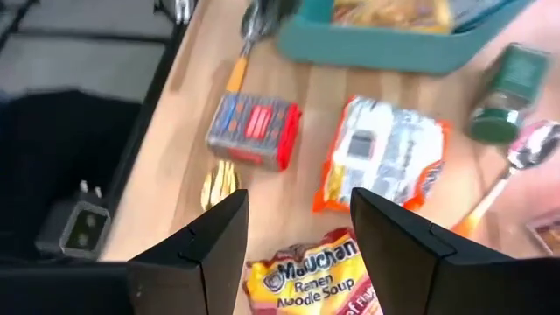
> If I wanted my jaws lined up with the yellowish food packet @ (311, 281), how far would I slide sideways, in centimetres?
1.6 right
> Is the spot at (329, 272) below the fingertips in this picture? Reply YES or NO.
YES
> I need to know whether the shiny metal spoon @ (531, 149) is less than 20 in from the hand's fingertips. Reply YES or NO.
YES
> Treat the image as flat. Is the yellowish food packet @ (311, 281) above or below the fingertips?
below
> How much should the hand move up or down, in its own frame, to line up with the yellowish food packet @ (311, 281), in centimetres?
11.7 down
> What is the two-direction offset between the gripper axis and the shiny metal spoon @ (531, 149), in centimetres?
23.9 right and 3.6 down
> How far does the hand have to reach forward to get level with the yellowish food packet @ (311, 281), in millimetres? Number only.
81
